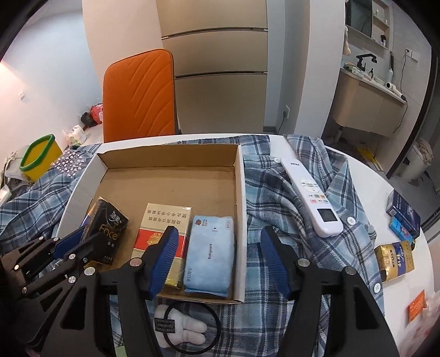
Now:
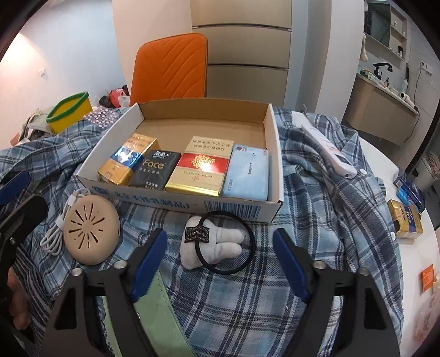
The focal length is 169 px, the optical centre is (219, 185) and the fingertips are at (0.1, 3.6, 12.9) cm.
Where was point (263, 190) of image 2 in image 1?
[225, 279]
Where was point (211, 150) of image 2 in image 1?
[166, 224]
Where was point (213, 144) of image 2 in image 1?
[168, 216]
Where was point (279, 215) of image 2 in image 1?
[248, 291]
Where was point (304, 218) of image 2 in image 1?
[274, 292]
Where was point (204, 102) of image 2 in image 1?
[163, 149]
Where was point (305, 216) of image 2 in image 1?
[276, 291]
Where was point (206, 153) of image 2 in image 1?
[161, 229]
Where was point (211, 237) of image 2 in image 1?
[177, 327]
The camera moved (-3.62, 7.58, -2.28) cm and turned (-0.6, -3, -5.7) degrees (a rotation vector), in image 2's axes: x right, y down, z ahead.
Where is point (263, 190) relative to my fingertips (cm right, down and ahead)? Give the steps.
Match in image 1: (225, 279)
Lens distortion: too large to triangulate
Estimated depth ~ 15.5 cm
Right of the camera = (x - centre x) * depth / focal length = (263 - 219) * 15.5 / 169 = 4.0 cm
Down from the camera = (y - centre y) * depth / focal length = (190 - 185) * 15.5 / 169 = 0.5 cm
From the fingertips = (right, down, depth) - fingertips = (4.0, 0.5, 15.5) - (0.1, 3.6, 12.9) = (3.9, -3.1, 2.6) cm
Would closing now pinch that exact spot? no
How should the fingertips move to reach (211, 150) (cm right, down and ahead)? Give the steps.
Match in image 1: (166, 224)
Lens distortion: small
Without the rotation = (166, 224) rotated by (0.6, 3, 5.7) degrees = (172, 217)
Disparity in y = 217 - 150 = 67 px
Pixels from centre = 217 - 185 = 32 px
Depth = (focal length * move down - pixels from centre * move ahead) / disparity = (169 * 7.58 - 32 * (-2.28)) / 67 = (1281.02 - (-72.96)) / 67 = 1353.98 / 67 = 20.2 cm
Right of the camera = (x - centre x) * depth / focal length = (211 - 219) * 20.2 / 169 = -1.0 cm
Down from the camera = (y - centre y) * depth / focal length = (150 - 185) * 20.2 / 169 = -4.2 cm
From the fingertips = (right, down, depth) - fingertips = (-1.0, -4.2, 20.2) - (0.1, 3.6, 12.9) = (-1.1, -7.8, 7.3) cm
Would closing now pinch that exact spot? no
